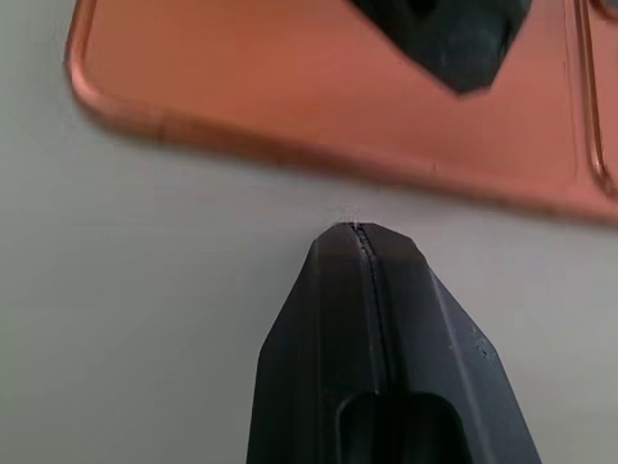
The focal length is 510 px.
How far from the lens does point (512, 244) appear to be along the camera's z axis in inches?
4.48

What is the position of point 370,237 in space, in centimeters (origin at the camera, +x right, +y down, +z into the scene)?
(1.0, 0.1, 8.3)

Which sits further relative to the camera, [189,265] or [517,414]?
[189,265]

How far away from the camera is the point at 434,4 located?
0.07m

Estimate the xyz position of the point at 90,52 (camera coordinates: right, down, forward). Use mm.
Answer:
(-40, -33, 90)

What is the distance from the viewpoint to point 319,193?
0.10m

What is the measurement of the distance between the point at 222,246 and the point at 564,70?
0.09 meters

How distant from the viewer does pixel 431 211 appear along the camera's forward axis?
0.10 metres

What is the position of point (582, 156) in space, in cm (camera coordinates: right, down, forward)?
(6.4, -1.8, 11.6)

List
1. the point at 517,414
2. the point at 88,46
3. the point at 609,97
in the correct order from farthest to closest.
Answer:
1. the point at 609,97
2. the point at 88,46
3. the point at 517,414

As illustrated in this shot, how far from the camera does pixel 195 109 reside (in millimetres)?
93

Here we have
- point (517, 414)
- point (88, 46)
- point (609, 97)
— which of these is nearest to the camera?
point (517, 414)

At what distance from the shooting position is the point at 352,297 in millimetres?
68

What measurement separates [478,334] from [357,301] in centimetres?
1.7

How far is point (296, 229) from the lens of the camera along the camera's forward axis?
10.1 centimetres

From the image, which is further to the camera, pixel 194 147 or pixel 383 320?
pixel 194 147

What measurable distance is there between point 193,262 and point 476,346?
0.166ft

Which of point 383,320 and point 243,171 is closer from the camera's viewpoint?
point 383,320

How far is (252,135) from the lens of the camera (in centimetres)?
9.5

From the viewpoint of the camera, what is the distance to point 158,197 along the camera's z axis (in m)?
0.09

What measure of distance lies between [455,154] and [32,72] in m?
0.08

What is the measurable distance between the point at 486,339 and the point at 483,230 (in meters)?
0.05

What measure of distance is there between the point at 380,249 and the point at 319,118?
31 mm
